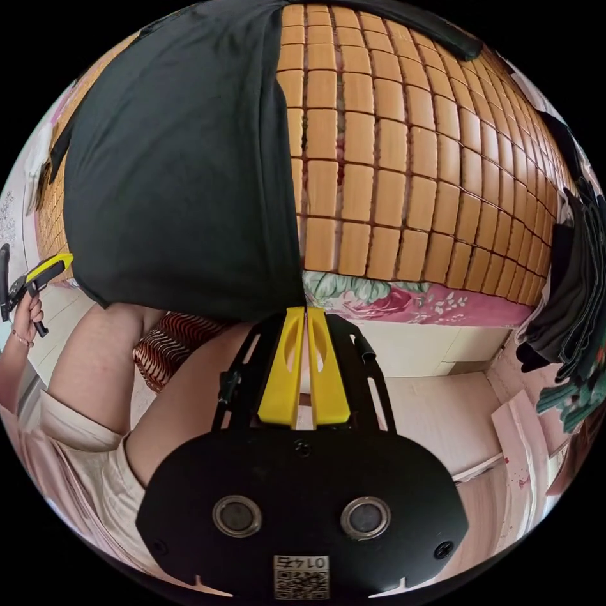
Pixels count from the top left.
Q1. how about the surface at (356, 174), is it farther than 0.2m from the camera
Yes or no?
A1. No.

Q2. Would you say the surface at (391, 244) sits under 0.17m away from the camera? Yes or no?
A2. Yes.

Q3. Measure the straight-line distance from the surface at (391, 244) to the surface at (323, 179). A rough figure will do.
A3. 0.06m.

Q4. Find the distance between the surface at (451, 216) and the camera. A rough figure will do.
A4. 0.09m.

